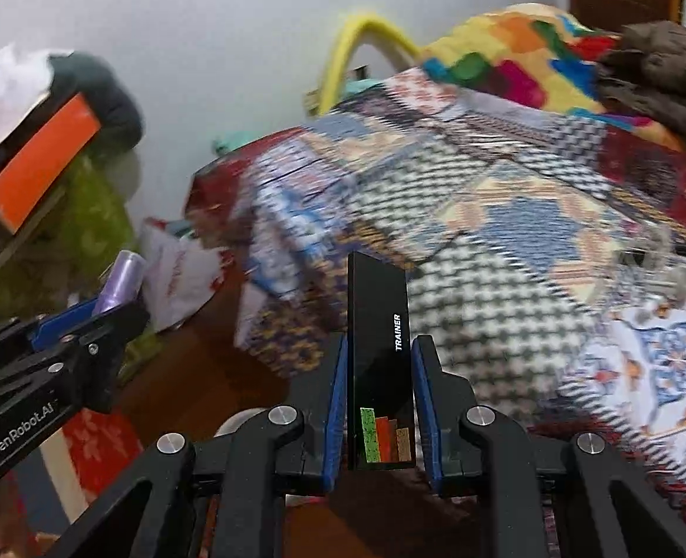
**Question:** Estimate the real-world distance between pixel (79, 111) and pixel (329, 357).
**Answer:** approx. 70.7 cm

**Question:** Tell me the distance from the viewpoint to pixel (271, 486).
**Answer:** approx. 6.1 cm

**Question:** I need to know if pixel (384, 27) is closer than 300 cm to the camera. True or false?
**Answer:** true

